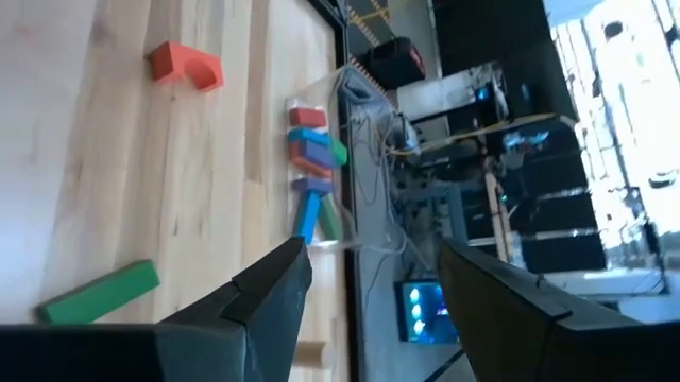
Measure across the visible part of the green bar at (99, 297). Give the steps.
Physical size ≈ 2.4 cm
Endpoints: (93, 282), (106, 312)
Size in pixels = √((106 - 93)² + (312 - 282)²) = 33 px
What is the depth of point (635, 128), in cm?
323.0
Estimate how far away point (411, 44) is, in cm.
301.3
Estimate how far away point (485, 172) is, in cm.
313.6
